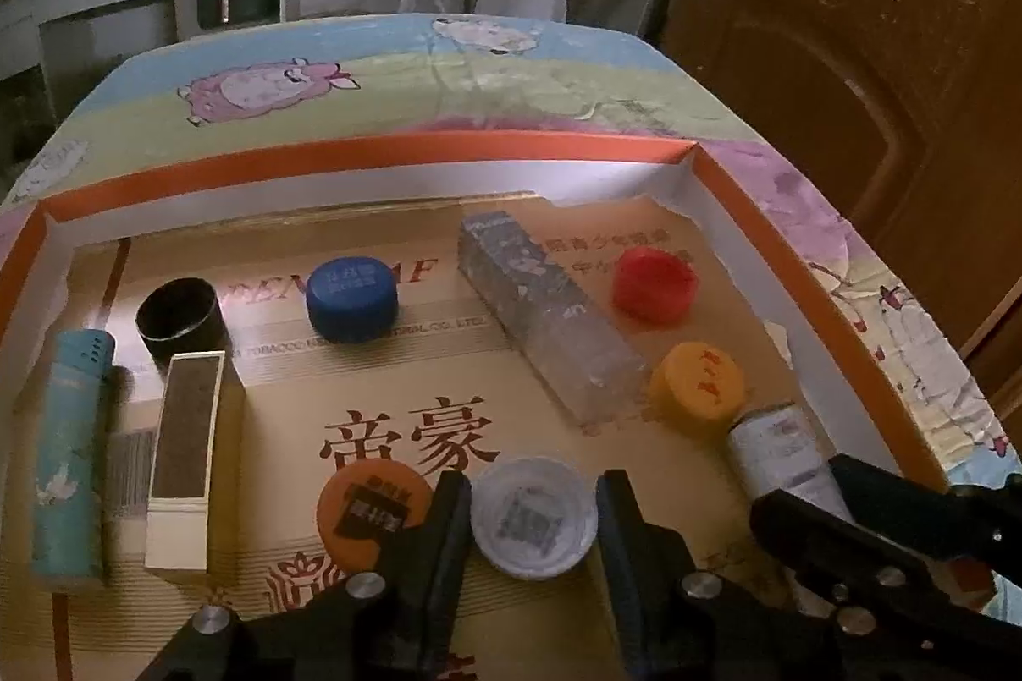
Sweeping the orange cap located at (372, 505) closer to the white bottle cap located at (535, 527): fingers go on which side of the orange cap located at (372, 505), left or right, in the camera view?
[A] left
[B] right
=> [A] left
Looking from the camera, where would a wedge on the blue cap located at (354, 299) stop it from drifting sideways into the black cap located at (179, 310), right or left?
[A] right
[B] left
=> [B] left
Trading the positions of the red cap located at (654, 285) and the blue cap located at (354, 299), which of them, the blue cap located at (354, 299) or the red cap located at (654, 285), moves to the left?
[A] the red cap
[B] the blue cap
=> [A] the red cap
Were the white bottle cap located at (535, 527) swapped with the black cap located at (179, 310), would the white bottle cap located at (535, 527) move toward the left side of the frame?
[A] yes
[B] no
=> [A] yes
